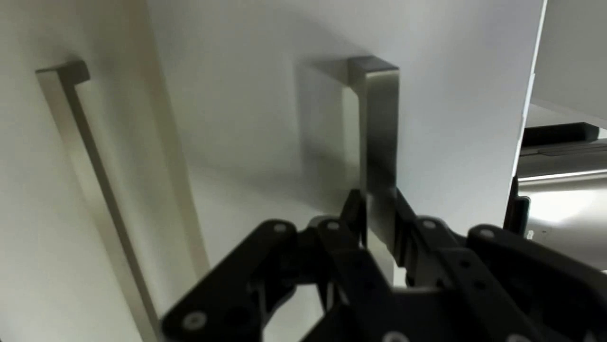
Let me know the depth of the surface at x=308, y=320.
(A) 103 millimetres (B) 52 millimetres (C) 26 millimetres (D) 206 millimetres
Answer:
(D) 206 millimetres
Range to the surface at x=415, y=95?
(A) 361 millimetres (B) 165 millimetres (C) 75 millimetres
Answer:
(B) 165 millimetres
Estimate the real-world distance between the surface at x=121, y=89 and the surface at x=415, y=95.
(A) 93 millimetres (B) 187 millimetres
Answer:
(B) 187 millimetres
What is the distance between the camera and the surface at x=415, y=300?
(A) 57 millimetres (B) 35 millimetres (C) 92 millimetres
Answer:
(C) 92 millimetres
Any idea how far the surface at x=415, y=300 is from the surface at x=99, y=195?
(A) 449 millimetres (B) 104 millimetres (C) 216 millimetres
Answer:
(C) 216 millimetres
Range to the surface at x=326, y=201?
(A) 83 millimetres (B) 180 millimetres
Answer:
(B) 180 millimetres
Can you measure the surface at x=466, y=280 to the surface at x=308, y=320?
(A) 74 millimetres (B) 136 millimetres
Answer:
(B) 136 millimetres
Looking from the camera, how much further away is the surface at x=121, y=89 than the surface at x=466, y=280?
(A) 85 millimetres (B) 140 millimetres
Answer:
(B) 140 millimetres
